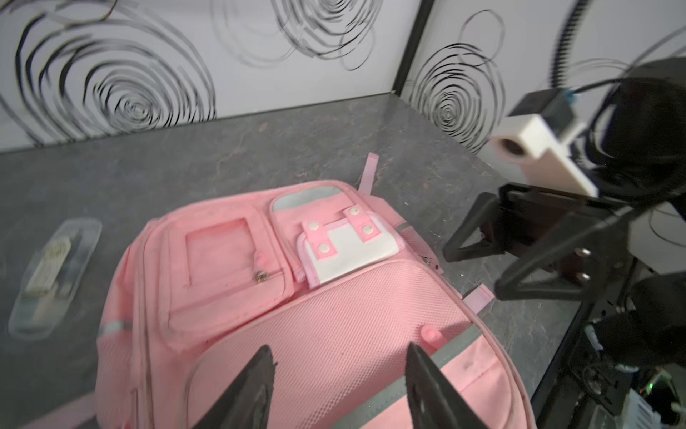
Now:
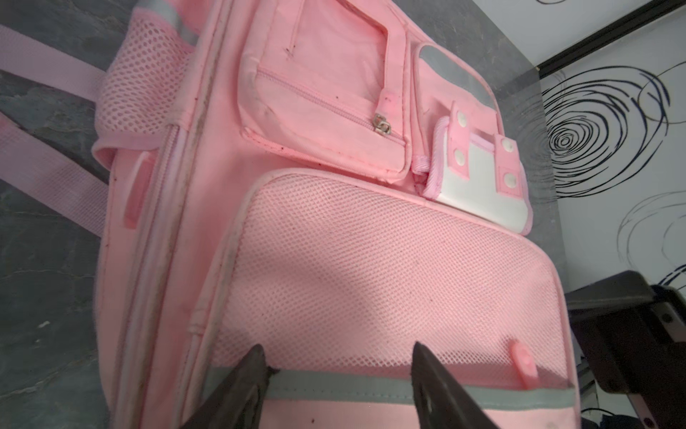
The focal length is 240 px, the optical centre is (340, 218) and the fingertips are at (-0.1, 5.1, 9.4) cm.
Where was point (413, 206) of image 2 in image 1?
[299, 305]
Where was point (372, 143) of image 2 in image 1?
[257, 293]
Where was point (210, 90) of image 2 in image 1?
[147, 350]
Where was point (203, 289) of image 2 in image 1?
out of view
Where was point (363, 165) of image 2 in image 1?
[256, 310]
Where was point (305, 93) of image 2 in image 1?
[203, 301]
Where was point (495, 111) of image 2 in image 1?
[341, 191]
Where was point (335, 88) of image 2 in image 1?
[224, 279]
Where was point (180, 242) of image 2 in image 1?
out of view
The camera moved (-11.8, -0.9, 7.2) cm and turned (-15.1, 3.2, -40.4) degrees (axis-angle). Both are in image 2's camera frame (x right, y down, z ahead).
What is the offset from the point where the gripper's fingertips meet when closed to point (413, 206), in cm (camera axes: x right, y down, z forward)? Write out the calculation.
In image 1: (299, 305)
Lens distortion: small
Without the rotation = (299, 305) rotated by (15.1, -3.2, 40.4) degrees = (263, 194)
Parallax in x = 263 − 413 = -150 px
Pixels from centre = 263 − 340 = -77 px
Depth = (focal length × move right − pixels from centre × move ahead) ÷ parallax = (240 × (-11.8) − (-77) × 7.2) ÷ (-150) = (-2832 − (-554.4)) ÷ (-150) = -2277.6 ÷ (-150) = 15.2 cm
Right of the camera = (x − centre x) × depth ÷ focal length = (413 − 340) × 15.2 ÷ 240 = 4.6 cm
Down from the camera = (y − centre y) × depth ÷ focal length = (206 − 218) × 15.2 ÷ 240 = -0.8 cm
From the fingertips = (right, down, depth) − fingertips = (4.6, -0.8, 15.2) − (-0.1, 5.1, 9.4) = (4.7, -5.9, 5.8) cm
Would closing now pinch that exact spot? no
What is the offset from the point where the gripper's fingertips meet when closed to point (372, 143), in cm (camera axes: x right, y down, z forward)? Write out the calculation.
In image 1: (257, 293)
Lens distortion: small
Without the rotation = (257, 293) rotated by (15.1, -3.2, 40.4) degrees = (236, 157)
Parallax in x = 236 − 372 = -136 px
Pixels from centre = 236 − 340 = -104 px
Depth = (focal length × move right − pixels from centre × move ahead) ÷ parallax = (240 × (-11.8) − (-104) × 7.2) ÷ (-136) = (-2832 − (-748.8)) ÷ (-136) = -2083.2 ÷ (-136) = 15.3 cm
Right of the camera ≈ 2.1 cm
Down from the camera ≈ -4.4 cm
From the fingertips = (right, down, depth) − fingertips = (2.1, -4.4, 15.3) − (-0.1, 5.1, 9.4) = (2.2, -9.5, 5.9) cm
Would closing now pinch that exact spot? no
